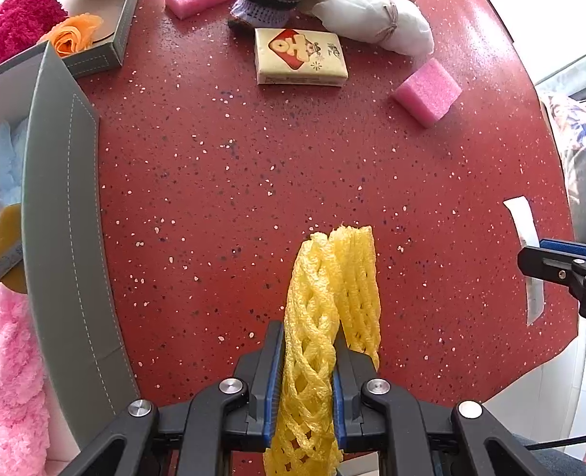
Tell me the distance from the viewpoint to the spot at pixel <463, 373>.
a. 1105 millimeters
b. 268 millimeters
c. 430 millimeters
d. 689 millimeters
b
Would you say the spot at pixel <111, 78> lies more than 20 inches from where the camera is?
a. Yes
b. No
b
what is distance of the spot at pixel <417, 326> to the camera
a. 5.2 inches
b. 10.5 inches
b
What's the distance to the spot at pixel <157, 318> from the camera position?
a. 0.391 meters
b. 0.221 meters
b
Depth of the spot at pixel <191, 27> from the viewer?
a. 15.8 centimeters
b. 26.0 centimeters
b
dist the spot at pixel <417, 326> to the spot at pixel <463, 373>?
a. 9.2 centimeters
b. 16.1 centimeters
a
